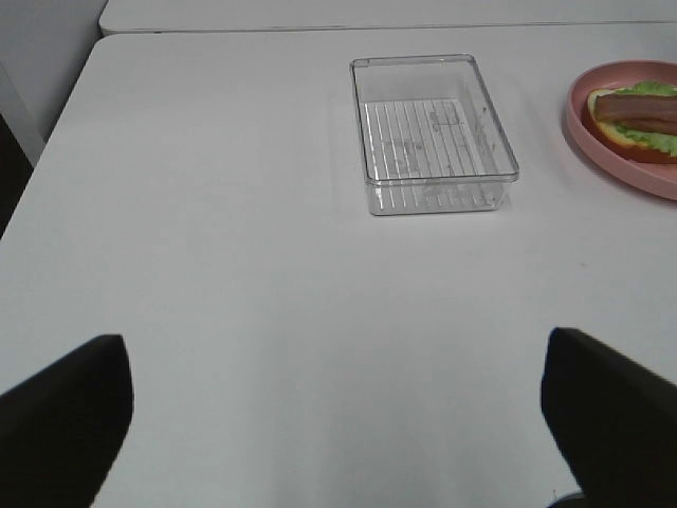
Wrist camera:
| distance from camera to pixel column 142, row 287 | 16.9 in. |
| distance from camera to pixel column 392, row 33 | 27.2 in. |
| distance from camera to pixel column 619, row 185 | 20.0 in. |
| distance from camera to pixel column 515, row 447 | 13.6 in. |
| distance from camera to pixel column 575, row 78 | 24.5 in. |
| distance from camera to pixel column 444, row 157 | 21.1 in. |
